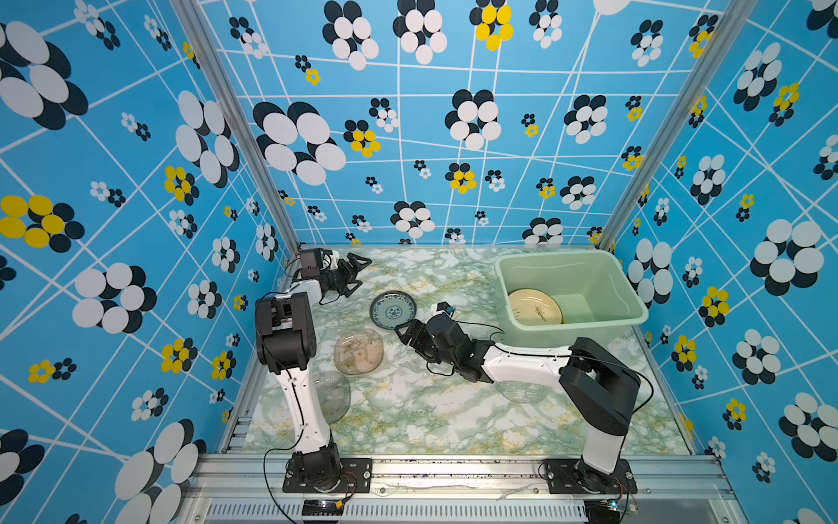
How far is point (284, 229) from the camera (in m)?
1.181
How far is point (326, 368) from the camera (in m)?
0.927
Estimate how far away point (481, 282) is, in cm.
112.1
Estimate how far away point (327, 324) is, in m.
1.022
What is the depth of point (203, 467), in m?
0.785
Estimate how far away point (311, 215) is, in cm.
116.2
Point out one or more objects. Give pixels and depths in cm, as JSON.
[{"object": "beige bamboo print plate", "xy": [530, 306], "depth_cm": 101.3}]
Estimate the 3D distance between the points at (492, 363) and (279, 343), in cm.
39.8
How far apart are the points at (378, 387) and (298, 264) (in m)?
0.586
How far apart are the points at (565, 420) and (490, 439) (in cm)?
20.5
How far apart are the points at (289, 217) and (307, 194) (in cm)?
13.5
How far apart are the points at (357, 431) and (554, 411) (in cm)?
51.8
